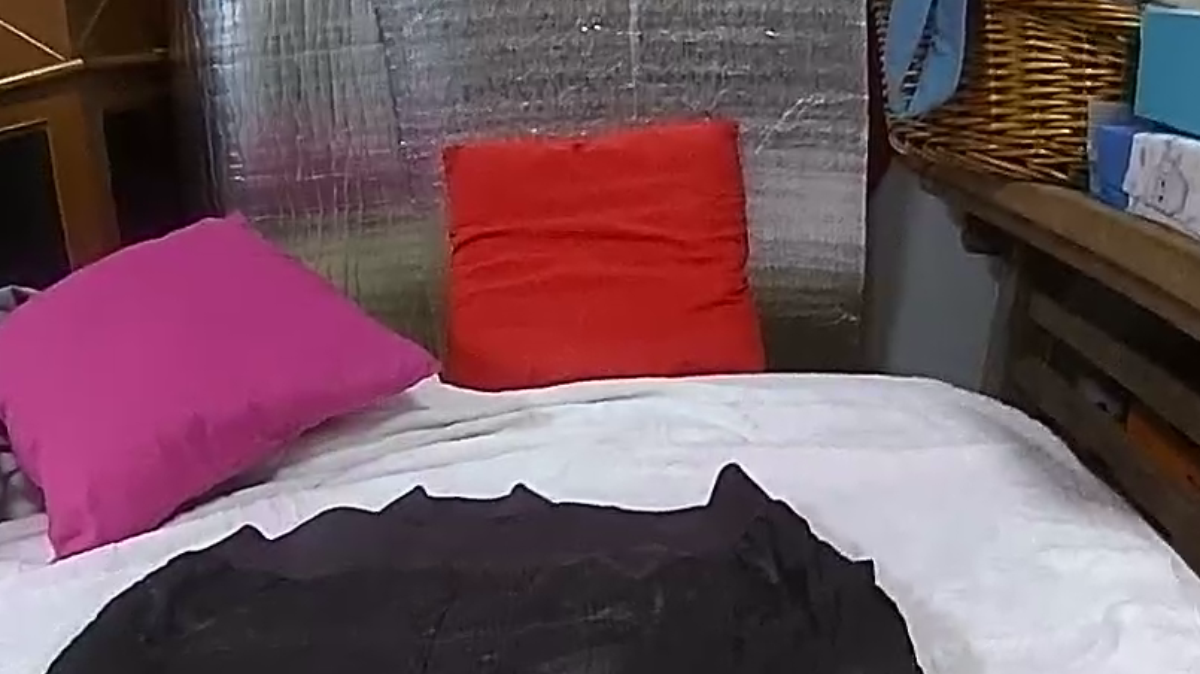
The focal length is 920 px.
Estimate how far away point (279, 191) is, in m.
1.35
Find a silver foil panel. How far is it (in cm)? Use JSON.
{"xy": [523, 52], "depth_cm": 122.8}
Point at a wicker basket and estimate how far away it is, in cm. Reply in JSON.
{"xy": [1015, 75], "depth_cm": 77.1}
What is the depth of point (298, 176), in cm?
134.2
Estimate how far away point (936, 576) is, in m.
0.64
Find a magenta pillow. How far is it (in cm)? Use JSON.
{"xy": [188, 373], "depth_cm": 83.5}
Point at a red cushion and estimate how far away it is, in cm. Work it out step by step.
Position in the image: (598, 254)
Endpoints: (446, 266), (748, 244)
Size in the image = sqrt((748 - 446)**2 + (266 - 244)**2) = 303 px
Physical size ~ 40.9 cm
Distance = focal length * physical size / size in the image = 920 * 40.9 / 303 = 124.2 cm
